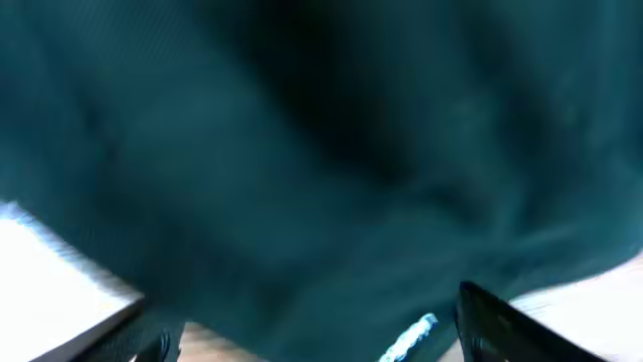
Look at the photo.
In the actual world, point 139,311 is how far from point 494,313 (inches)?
3.2
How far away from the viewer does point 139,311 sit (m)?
0.074
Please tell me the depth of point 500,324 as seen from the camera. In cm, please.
7.2
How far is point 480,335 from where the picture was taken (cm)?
8.0
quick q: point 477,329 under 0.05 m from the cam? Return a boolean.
False
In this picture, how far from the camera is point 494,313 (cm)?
7.4
